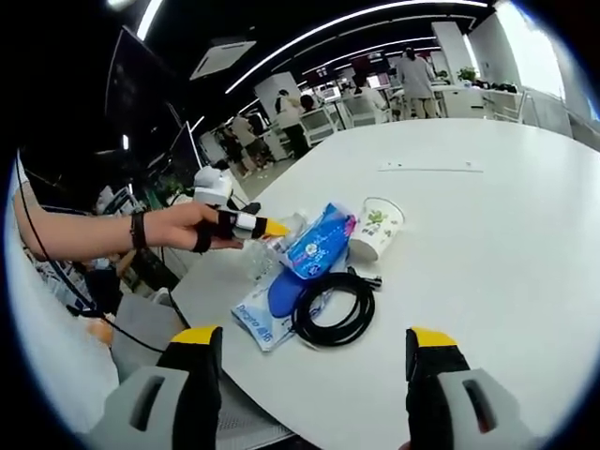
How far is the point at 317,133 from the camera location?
2.660 metres

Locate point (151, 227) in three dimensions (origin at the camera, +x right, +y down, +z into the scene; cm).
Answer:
(-24.0, -1.3, 23.2)

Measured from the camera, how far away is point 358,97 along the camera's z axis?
2.169 m

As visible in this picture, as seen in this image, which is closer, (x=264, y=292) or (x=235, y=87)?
(x=264, y=292)

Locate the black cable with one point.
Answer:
[333, 309]

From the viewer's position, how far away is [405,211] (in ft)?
1.123

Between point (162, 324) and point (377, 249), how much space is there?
46.9 centimetres

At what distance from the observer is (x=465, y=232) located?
244mm

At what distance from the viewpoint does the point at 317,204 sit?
49.7 centimetres

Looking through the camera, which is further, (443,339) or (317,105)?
(317,105)

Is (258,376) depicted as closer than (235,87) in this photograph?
Yes

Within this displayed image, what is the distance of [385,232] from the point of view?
0.267m

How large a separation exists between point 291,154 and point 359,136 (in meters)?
3.243

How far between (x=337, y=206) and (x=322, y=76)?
3.645 meters

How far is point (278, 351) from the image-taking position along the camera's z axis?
240 mm

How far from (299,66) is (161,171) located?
4.399 metres

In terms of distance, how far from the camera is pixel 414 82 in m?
1.704

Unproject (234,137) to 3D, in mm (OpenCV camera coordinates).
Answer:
(-1654, -2206, 3817)
